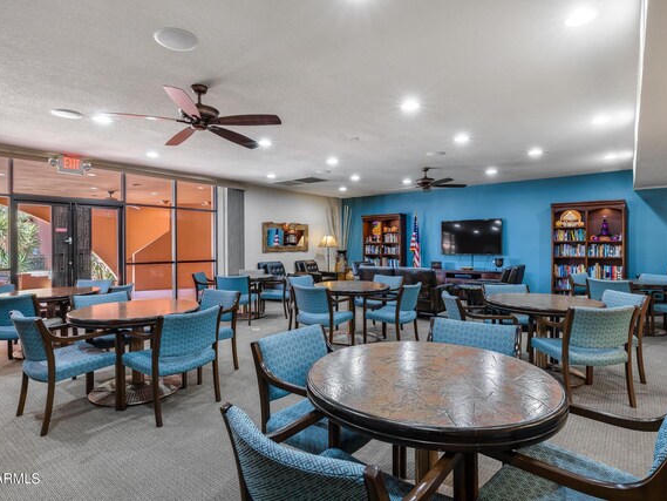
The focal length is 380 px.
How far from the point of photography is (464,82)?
3.39 m

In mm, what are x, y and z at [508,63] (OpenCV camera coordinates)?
(1402, -1495, 3038)

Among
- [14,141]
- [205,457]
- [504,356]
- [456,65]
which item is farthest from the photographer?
[14,141]

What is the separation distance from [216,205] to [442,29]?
6.77 m

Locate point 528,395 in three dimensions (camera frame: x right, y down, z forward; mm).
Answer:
(726, 542, 1411)

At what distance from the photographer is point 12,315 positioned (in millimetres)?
2738

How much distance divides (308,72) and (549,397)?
2.90m

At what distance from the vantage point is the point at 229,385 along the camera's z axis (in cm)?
356

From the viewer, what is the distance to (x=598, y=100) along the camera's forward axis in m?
3.77

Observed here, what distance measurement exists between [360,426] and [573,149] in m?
6.01

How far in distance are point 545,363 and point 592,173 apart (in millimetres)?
5430

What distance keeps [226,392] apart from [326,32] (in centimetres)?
303

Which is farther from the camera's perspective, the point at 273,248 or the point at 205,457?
the point at 273,248

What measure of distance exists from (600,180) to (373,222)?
5286 mm

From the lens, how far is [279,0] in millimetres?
2259

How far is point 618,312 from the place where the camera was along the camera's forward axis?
2.86 metres

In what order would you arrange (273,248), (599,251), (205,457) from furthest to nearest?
(273,248)
(599,251)
(205,457)

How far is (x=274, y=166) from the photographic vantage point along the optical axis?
6.90m

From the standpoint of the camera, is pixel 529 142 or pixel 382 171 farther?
pixel 382 171

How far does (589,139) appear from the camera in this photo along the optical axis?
201 inches

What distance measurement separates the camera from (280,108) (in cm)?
402

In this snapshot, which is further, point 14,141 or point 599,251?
point 599,251

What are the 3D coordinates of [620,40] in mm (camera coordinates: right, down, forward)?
(2022, -1477, 2666)
